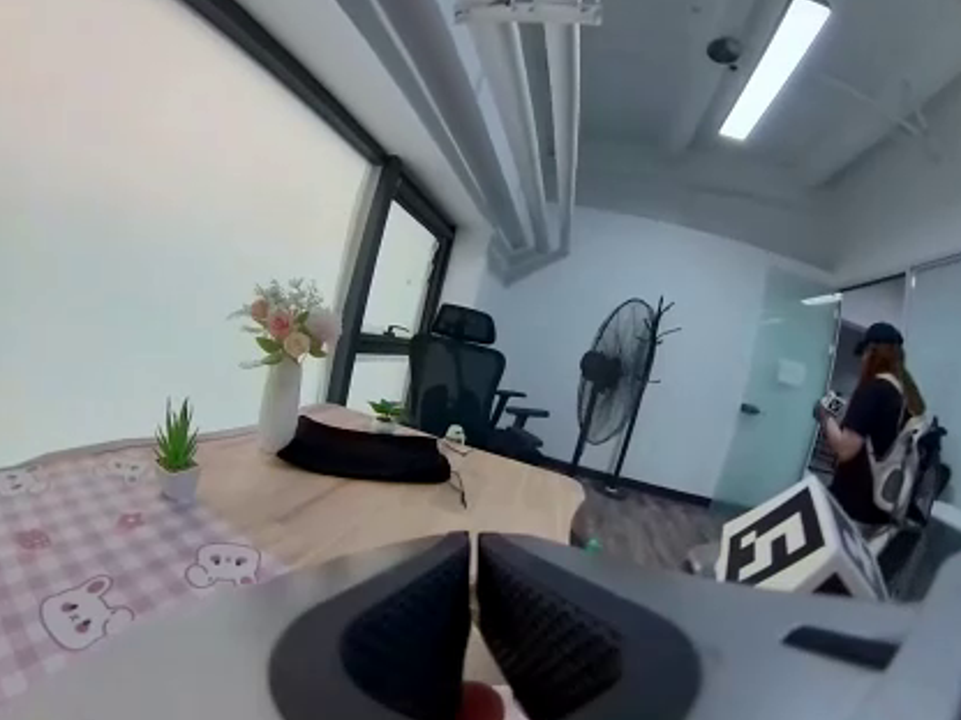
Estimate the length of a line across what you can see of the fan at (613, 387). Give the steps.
True span ≈ 34.5 cm
Endpoints: (580, 376), (641, 398)
Apparent span = √((641 − 580)² + (398 − 376)²) = 65 px
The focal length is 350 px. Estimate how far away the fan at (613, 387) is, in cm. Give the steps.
Distance = focal length × true span / apparent span = 350 × 34.5 / 65 = 185.8 cm
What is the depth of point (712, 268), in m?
2.77
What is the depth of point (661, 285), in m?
2.88
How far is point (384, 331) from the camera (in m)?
1.98
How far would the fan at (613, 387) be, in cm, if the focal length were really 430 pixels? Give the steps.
Distance = focal length × true span / apparent span = 430 × 34.5 / 65 = 228.2 cm
